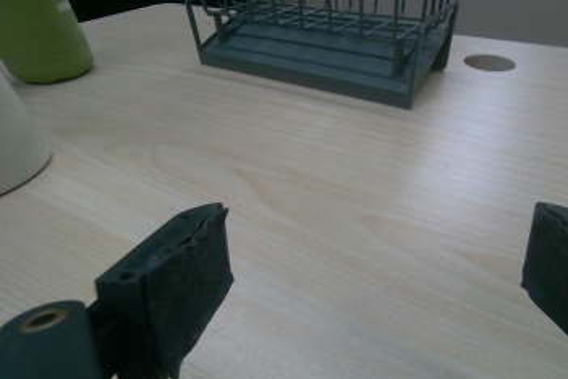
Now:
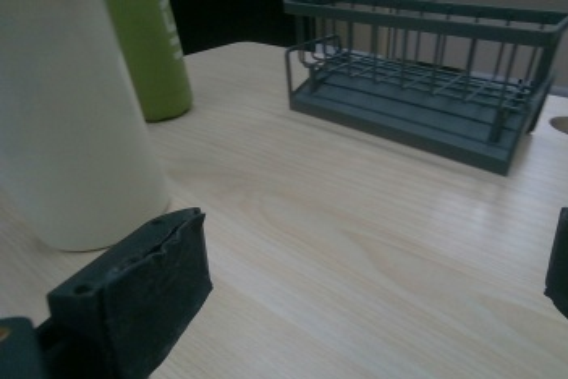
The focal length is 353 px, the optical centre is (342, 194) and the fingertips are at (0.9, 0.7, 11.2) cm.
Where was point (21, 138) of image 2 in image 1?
out of view
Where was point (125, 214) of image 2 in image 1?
out of view
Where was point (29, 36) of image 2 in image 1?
out of view
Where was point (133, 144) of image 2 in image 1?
out of view
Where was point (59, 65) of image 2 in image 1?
out of view
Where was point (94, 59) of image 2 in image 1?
out of view
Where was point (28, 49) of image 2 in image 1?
out of view
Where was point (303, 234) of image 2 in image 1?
[192, 175]
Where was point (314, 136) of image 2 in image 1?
[222, 87]
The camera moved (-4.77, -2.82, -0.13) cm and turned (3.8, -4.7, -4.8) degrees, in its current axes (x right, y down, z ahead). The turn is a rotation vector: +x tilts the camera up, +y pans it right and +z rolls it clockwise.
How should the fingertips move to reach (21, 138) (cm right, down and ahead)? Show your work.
Match in image 1: out of view, so can't triangulate
Depth by eye ≈ 16.2 cm
Right of the camera ≈ -14.9 cm
Down from the camera ≈ -2.6 cm
Offset = (right, down, depth) − fingertips = (-14.9, -2.6, 16.2) − (0.9, 0.7, 11.2) = (-15.8, -3.3, 5.0) cm
Between the fingers? no
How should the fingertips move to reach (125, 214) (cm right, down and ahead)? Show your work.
Match in image 1: out of view, so can't triangulate
Depth by eye ≈ 20.8 cm
Right of the camera = (x − centre x) × depth ÷ focal length = (125 − 342) × 20.8 ÷ 353 = -12.8 cm
Down from the camera = (y − centre y) × depth ÷ focal length = (214 − 194) × 20.8 ÷ 353 = 1.2 cm
Offset = (right, down, depth) − fingertips = (-12.8, 1.2, 20.8) − (0.9, 0.7, 11.2) = (-13.7, 0.5, 9.6) cm
Between the fingers? no
